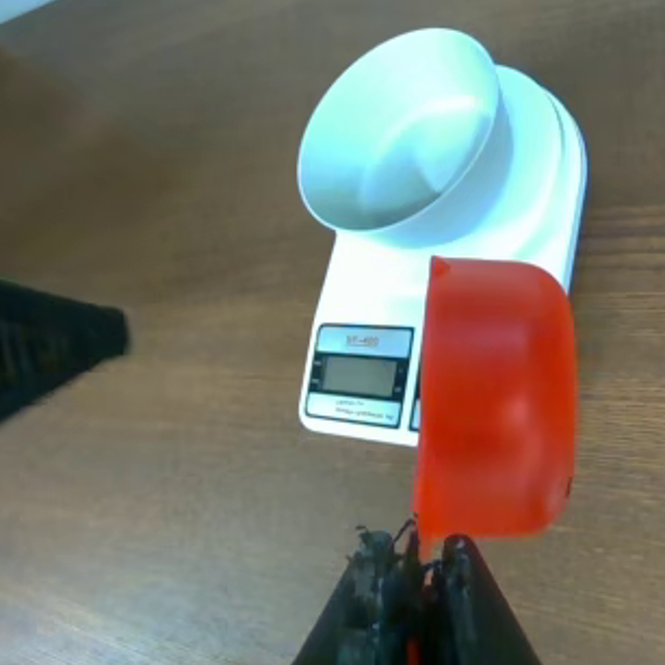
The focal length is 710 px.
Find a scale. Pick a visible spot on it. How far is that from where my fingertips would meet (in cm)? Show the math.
Where the fingertips would meet: pixel (427, 569), depth ≈ 9.5 cm
Scale: pixel (360, 384), depth ≈ 39.7 cm
Ahead = object depth − fingertip depth = 39.7 − 9.5 = 30.2 cm
Right of the fingertips ≈ -3.8 cm
Down from the fingertips ≈ 0.6 cm
Distance = √(ahead² + right² + down²) = √(30.2² + (-3.8)² + 0.6²) = 30.4 cm
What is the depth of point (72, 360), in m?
0.256
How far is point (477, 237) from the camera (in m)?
0.366
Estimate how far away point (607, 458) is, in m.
0.331
